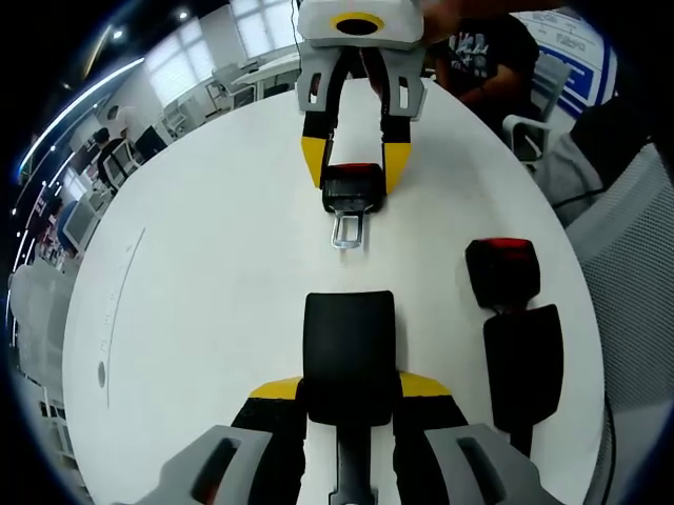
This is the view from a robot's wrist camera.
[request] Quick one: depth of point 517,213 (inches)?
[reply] Depth: 6 inches.
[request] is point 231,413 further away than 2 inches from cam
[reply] yes
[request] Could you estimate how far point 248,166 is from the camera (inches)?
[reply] Depth: 10 inches.
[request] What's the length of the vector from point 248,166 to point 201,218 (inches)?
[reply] roughly 3 inches
